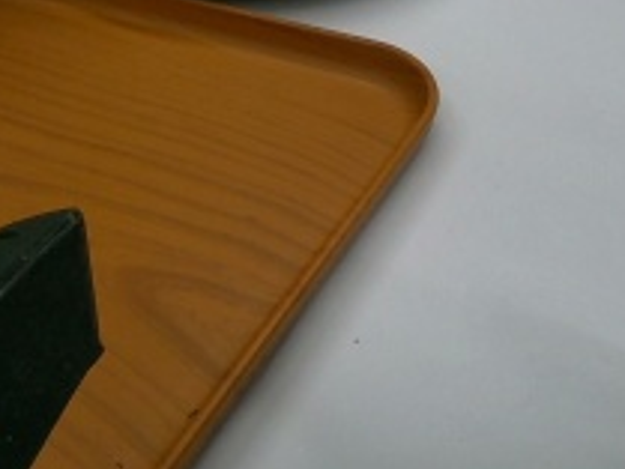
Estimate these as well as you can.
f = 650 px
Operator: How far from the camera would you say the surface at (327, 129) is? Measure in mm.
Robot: 210
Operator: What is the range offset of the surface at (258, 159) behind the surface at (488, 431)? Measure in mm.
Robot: 64
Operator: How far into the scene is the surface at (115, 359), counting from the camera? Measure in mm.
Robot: 156
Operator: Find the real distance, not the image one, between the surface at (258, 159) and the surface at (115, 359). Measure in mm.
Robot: 77
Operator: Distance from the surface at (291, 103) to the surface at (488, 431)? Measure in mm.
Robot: 129
